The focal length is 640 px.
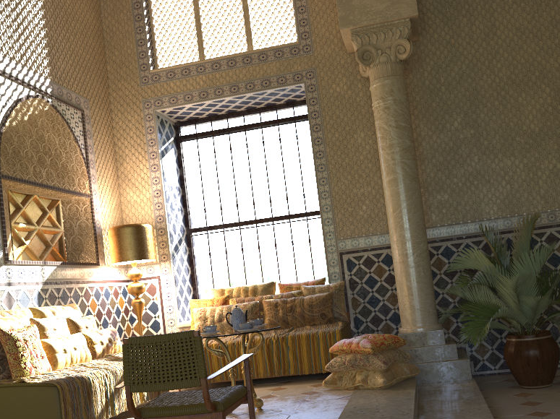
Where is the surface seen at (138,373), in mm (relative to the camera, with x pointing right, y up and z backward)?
(-1057, -1225, -4748)

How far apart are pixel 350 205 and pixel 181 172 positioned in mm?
3670

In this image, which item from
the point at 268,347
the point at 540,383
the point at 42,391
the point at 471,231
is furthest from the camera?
the point at 471,231

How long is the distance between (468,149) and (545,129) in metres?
1.25

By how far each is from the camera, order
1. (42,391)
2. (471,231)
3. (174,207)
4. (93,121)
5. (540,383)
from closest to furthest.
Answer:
(42,391) → (540,383) → (471,231) → (93,121) → (174,207)

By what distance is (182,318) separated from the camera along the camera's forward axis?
461 inches

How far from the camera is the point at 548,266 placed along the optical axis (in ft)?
33.4

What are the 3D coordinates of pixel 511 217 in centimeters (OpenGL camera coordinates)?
(378, -12, -1040)

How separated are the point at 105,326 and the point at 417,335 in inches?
201

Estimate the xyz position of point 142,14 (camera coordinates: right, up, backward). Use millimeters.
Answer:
(-2538, 3604, -12180)

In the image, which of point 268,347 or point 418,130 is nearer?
point 268,347

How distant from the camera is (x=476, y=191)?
10563mm

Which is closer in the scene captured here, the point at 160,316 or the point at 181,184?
the point at 160,316

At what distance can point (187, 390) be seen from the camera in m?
10.2

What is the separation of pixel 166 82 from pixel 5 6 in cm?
322

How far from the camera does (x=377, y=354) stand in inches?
327

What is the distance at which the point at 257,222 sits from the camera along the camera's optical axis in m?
12.3

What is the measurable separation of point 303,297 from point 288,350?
1.07m

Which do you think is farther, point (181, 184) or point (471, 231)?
point (181, 184)

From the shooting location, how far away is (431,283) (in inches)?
387

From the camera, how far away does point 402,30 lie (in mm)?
10027

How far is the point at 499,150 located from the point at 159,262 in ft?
20.4

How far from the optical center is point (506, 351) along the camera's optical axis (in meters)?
8.91
